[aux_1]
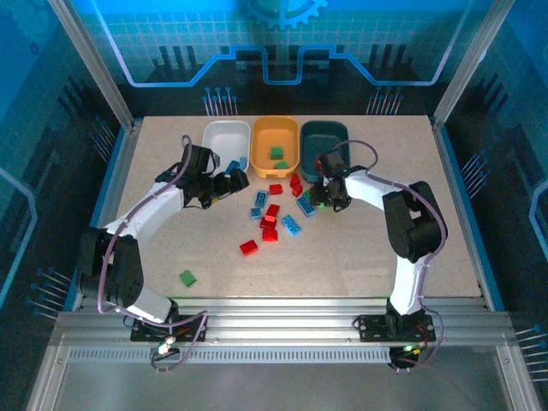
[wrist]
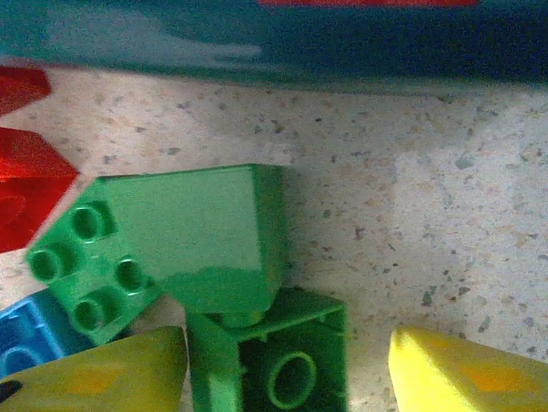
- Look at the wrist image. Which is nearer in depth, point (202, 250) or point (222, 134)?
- point (202, 250)
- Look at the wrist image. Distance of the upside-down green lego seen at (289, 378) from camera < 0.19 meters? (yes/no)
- yes
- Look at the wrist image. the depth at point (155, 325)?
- 0.109 meters
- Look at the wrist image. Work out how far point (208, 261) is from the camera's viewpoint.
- 0.070 meters
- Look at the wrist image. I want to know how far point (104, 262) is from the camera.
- 0.087 meters
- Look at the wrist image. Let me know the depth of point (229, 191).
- 0.067 meters
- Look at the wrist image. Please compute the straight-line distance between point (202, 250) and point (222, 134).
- 0.041 meters
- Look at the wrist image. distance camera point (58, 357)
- 0.088 meters
